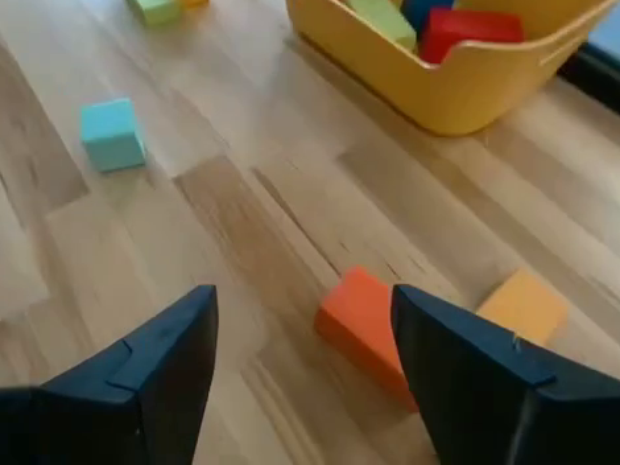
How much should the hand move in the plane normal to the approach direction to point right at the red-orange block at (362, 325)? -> The gripper should go 0.029 meters to the right and 0.048 meters down.
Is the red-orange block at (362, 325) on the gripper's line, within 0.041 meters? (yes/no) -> No.
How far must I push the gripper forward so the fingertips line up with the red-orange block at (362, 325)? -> It's 0.062 meters.
